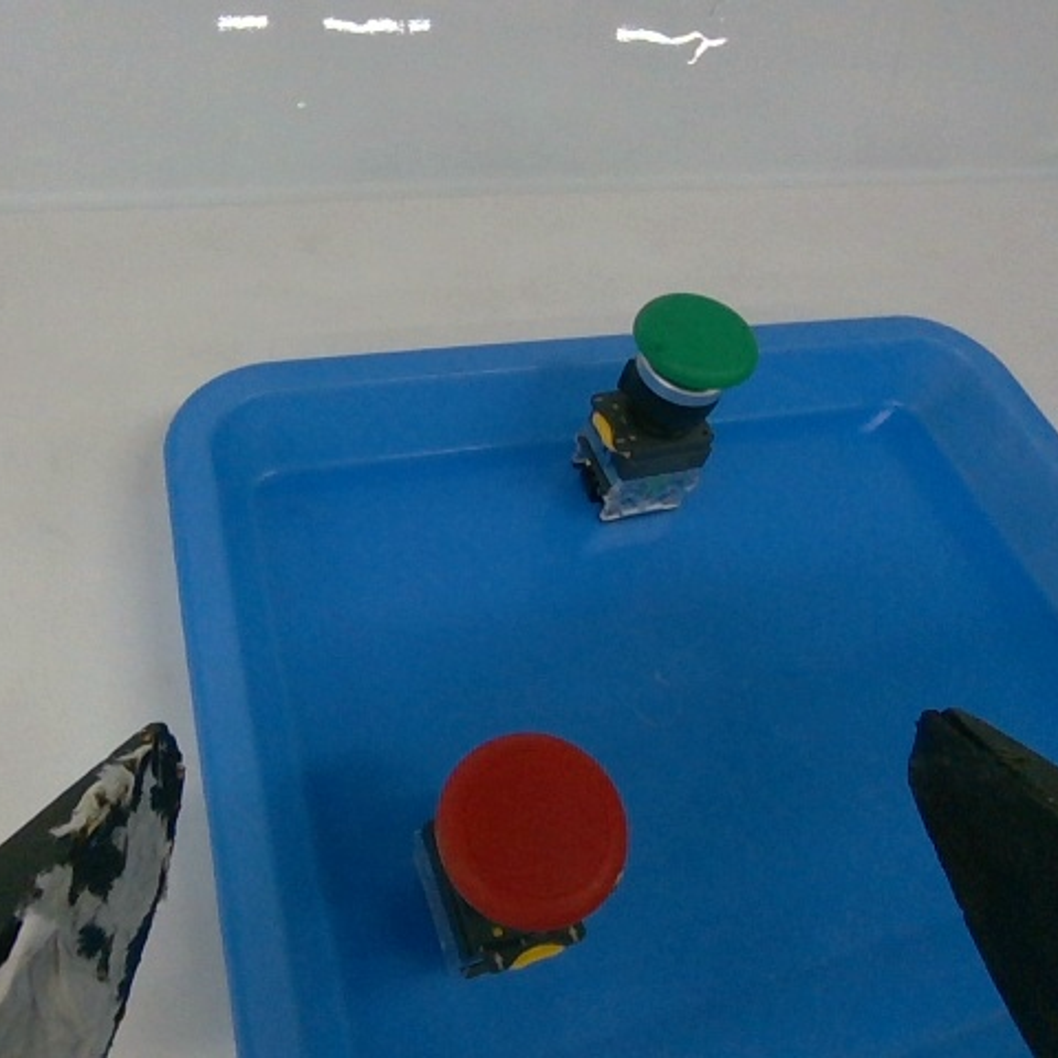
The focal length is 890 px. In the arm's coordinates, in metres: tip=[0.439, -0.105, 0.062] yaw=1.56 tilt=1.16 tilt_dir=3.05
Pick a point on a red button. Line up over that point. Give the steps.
Red button: pixel (527, 832)
Spot straight below the gripper: (412, 981)
Error right in the image: about 0.015 m
Error up in the image: about 0.016 m
Image right, in the arm's axes = (cos(yaw), sin(yaw)) = (cos(1.56), sin(1.56)) = (0.011, 1.000)
Image up, in the arm's axes = (-sin(yaw), cos(yaw)) = (-1.000, 0.011)
Move = error right * image right + error up * image up = 0.015 * (0.011, 1.000) + 0.016 * (-1.000, 0.011) = (-0.016, 0.015) m
New position = tip + move = (0.439, -0.105) + (-0.016, 0.015) = (0.423, -0.090) m
Length of the move = sqrt((-0.016)^2 + 0.015^2) = 0.022 m
Lined up to begin with (within 0.02 m)? 0.022 >= 0.02, so no
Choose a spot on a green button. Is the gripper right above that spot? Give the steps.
Green button: pixel (695, 342)
Spot straight below the gripper: (412, 981)
Error right in the image: about 0.073 m
Error up in the image: about 0.166 m
Image right, in the arm's axes = (cos(yaw), sin(yaw)) = (cos(1.56), sin(1.56)) = (0.011, 1.000)
Image up, in the arm's axes = (-sin(yaw), cos(yaw)) = (-1.000, 0.011)
Move = error right * image right + error up * image up = 0.073 * (0.011, 1.000) + 0.166 * (-1.000, 0.011) = (-0.165, 0.075) m
New position = tip + move = (0.439, -0.105) + (-0.165, 0.075) = (0.274, -0.030) m
Length of the move = sqrt((-0.165)^2 + 0.075^2) = 0.181 m
Lined up (within 0.02 m)? 0.181 >= 0.02, so no
